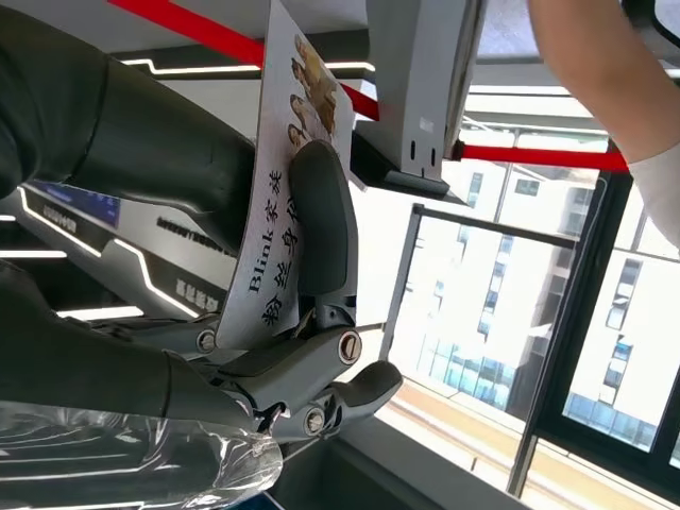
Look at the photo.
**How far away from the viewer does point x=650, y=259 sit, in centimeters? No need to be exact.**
Approximately 282 cm.

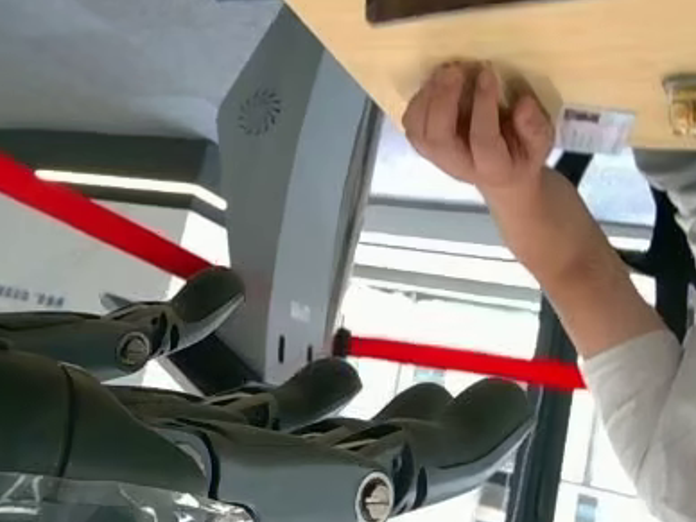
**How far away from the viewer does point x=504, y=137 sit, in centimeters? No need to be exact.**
Approximately 57 cm.

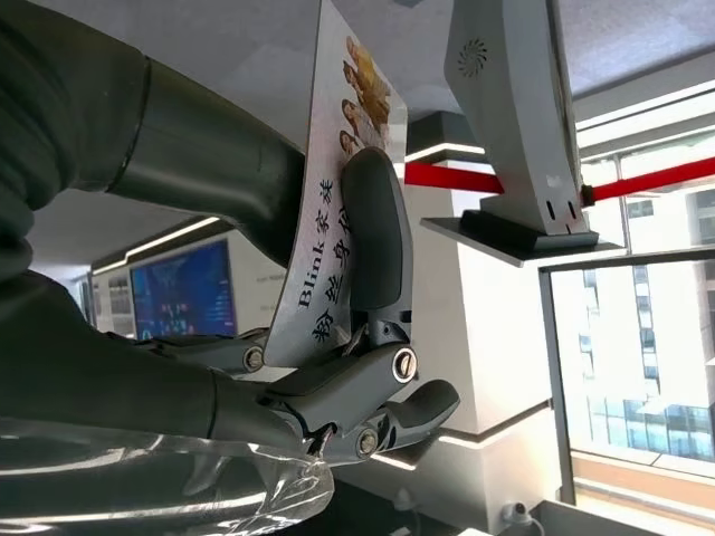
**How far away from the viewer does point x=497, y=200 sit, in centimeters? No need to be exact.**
Approximately 118 cm.

